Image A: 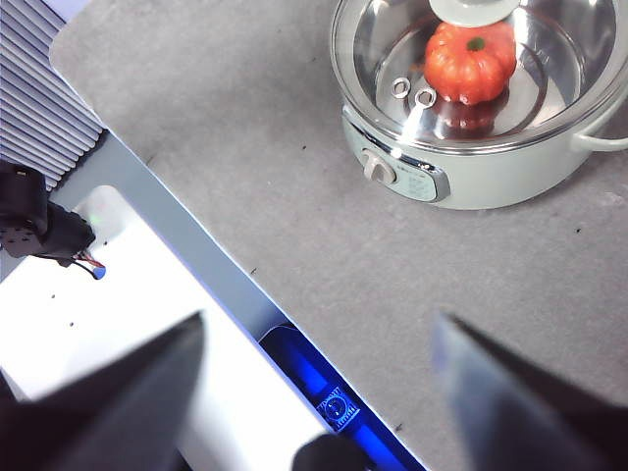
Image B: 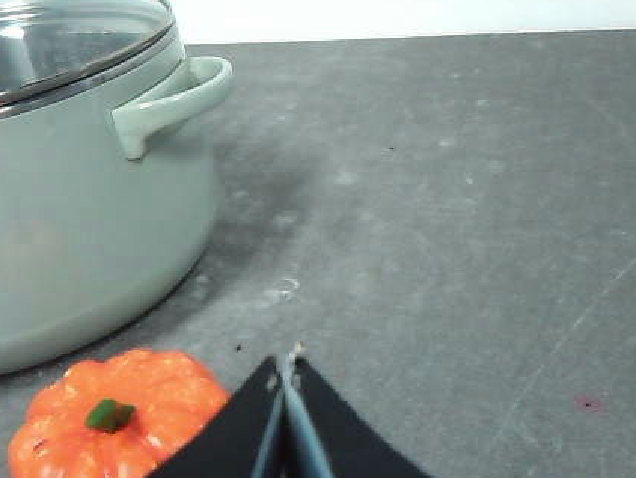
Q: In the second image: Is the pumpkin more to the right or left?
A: left
